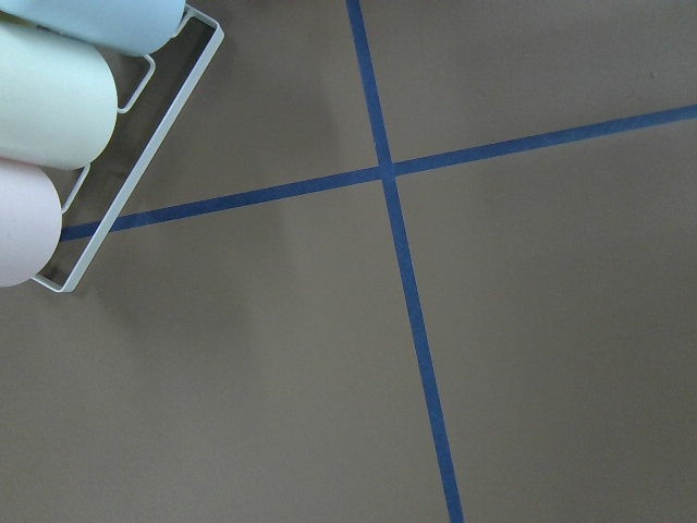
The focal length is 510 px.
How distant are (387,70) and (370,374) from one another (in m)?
0.22

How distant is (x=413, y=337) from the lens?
1.209ft

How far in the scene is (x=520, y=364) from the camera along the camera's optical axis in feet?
1.20

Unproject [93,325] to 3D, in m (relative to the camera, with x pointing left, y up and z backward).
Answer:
(0.188, -0.045, -0.373)

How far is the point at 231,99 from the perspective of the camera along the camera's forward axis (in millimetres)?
377

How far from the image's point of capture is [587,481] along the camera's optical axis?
362mm

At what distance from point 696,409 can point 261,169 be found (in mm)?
360

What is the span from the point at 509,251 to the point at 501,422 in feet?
0.41

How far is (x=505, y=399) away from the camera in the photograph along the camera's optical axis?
0.37 meters

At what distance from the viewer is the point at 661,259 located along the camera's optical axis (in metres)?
0.37

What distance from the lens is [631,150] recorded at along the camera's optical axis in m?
0.37

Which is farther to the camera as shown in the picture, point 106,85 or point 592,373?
point 592,373

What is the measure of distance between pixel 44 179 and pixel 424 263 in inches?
9.69

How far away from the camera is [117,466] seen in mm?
369

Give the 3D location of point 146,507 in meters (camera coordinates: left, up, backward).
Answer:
(0.147, -0.177, -0.368)

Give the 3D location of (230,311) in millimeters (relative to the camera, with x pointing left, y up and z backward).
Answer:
(87, -34, -371)

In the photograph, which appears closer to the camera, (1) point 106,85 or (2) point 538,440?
(1) point 106,85

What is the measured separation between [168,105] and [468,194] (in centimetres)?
23.2

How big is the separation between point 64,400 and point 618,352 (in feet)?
1.33

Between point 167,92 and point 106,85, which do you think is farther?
point 167,92

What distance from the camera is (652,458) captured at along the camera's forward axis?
36.2cm
